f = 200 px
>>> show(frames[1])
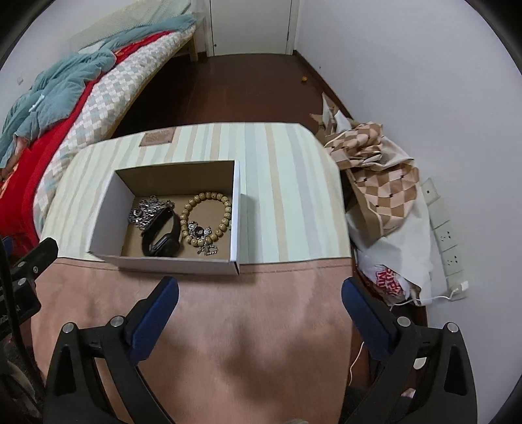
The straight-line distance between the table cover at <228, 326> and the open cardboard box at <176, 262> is 9.9 cm.
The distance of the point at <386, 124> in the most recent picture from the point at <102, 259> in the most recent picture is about 106.0 cm.
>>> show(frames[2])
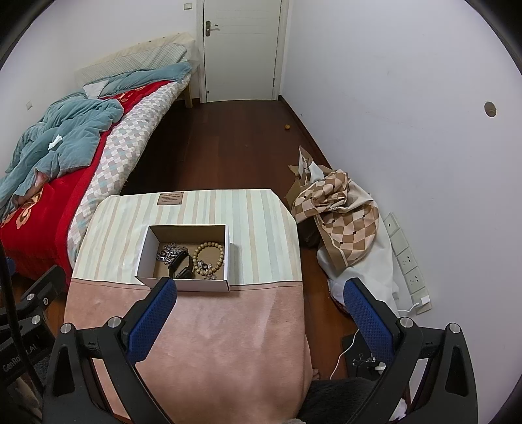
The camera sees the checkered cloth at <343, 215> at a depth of 82.3 cm.
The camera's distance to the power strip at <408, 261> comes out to 63.1 cm.
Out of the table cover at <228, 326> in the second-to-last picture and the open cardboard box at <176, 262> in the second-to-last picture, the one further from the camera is the table cover.
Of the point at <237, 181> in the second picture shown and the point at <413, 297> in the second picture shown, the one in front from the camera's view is the point at <413, 297> in the second picture shown.
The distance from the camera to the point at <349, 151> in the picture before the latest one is 56.6 cm.
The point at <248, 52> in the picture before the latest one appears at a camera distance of 160.5 cm.
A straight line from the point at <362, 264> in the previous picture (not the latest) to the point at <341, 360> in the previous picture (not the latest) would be 50.4 cm long.
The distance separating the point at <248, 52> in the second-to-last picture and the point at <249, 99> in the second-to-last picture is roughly 114.1 cm.
